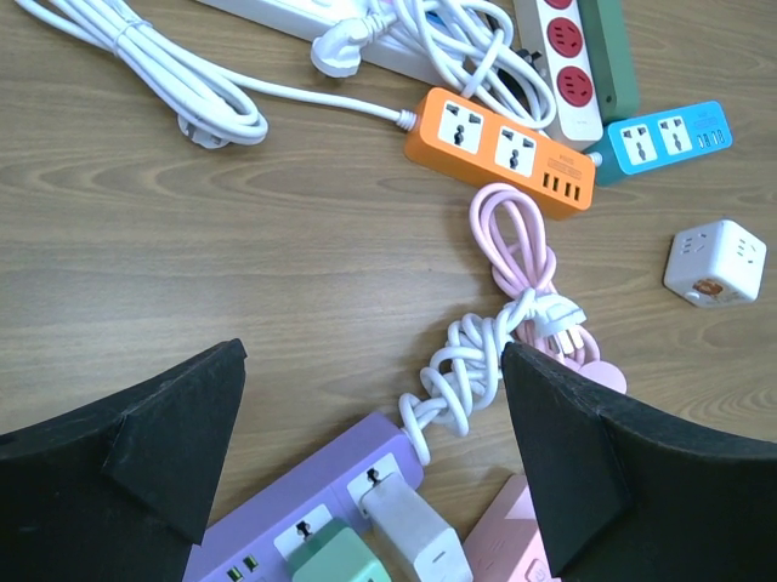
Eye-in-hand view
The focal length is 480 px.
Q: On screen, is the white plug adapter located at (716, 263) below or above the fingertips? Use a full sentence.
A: The white plug adapter located at (716, 263) appears above the fingertips in the picture.
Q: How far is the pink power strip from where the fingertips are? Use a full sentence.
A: The pink power strip lies roughly 23.8 centimeters from the fingertips.
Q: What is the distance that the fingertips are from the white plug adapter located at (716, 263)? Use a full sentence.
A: From the fingertips, the distance to the white plug adapter located at (716, 263) comes to 38.1 centimeters.
